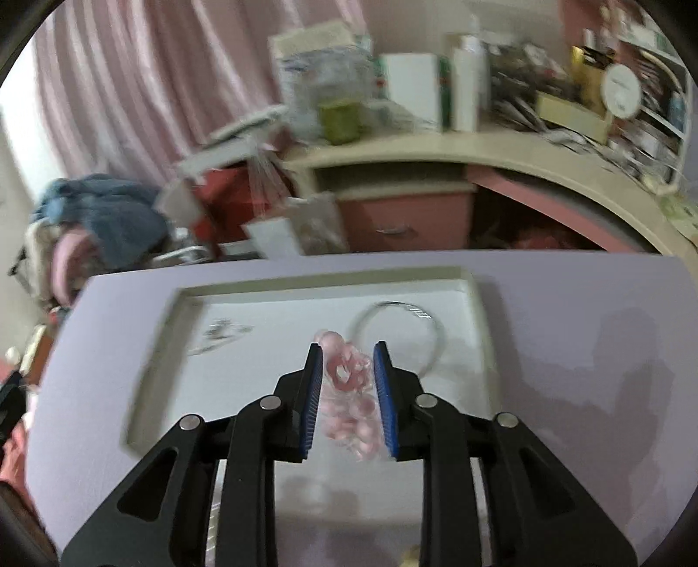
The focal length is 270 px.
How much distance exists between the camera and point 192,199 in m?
0.523

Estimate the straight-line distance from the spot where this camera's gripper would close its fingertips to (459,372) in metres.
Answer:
0.094

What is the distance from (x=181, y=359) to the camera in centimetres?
22.9

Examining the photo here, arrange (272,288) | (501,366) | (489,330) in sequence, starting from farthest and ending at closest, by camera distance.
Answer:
(272,288), (489,330), (501,366)

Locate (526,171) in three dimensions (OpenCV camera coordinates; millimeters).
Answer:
(333, -210, 391)

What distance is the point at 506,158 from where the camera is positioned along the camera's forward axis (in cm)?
40.4

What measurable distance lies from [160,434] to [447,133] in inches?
27.36

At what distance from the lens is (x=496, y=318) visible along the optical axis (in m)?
0.197

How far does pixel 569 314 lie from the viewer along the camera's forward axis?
0.178 m

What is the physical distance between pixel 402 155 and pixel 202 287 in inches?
16.48

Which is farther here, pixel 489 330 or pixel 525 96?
pixel 525 96

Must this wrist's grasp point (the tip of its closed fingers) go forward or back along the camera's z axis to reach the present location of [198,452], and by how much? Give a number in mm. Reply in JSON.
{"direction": "back", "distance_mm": 79}

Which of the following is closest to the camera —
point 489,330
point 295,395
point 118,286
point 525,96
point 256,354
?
point 295,395

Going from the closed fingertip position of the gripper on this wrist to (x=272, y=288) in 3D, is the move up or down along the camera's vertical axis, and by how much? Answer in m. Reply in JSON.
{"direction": "up", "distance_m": 0.032}

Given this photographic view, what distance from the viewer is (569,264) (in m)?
0.211

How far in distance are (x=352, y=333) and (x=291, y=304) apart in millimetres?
68

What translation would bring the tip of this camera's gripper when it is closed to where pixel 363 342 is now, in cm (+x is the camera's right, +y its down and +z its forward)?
(1.1, 0.9, 7.7)

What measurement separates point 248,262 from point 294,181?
29.9cm

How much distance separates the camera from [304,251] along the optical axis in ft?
1.828

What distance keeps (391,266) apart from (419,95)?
17.15 inches

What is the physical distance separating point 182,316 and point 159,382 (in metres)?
0.080

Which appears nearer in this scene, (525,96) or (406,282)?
(406,282)

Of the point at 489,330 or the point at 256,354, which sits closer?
the point at 489,330

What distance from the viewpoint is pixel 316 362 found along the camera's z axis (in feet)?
0.329

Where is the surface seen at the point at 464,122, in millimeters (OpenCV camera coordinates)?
(259, -359, 482)

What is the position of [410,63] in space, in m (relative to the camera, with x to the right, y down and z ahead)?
(0.126, -0.446, 0.397)

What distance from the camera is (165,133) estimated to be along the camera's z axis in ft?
2.342
